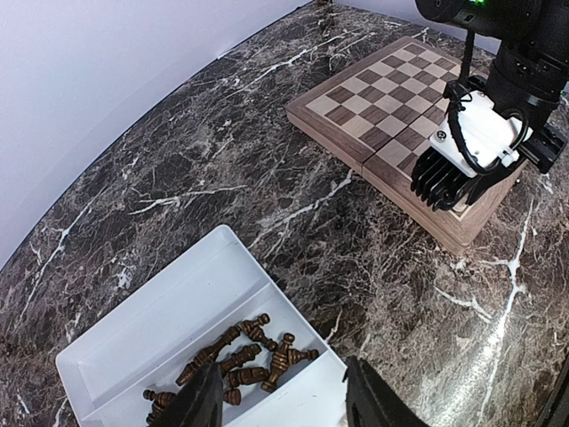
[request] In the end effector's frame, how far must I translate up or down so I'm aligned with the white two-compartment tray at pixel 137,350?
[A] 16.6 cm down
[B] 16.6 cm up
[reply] A
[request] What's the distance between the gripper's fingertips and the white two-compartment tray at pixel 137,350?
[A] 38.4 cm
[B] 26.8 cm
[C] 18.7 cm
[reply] B
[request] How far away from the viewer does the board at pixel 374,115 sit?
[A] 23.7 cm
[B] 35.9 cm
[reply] B
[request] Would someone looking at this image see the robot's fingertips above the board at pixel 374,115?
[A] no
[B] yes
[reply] A
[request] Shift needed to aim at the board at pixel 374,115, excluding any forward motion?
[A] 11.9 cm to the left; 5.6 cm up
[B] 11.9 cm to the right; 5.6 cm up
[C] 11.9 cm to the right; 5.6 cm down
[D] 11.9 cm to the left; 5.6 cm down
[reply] B
